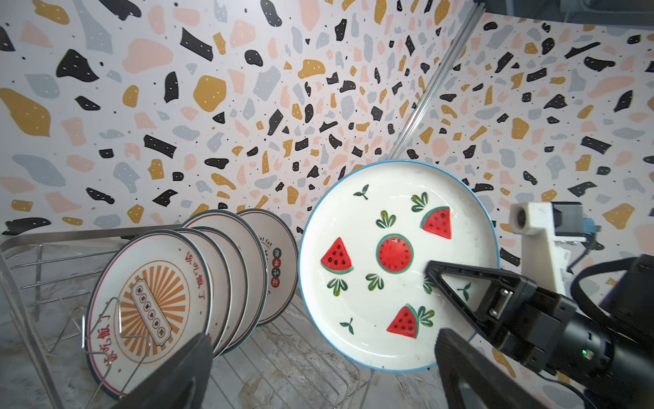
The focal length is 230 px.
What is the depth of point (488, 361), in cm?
7.3
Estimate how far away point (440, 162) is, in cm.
78.2
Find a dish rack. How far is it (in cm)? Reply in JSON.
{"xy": [284, 369], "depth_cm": 41.5}
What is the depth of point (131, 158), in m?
0.43
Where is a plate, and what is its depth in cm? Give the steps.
Pixel: (400, 215)
Edges: (359, 362), (432, 166)
Apparent size = sqrt((432 - 359)^2 + (362 - 166)^2) = 209 px
Real size: about 20.6 cm
Distance = focal length * real size / apparent size = 230 * 20.6 / 209 = 22.7 cm
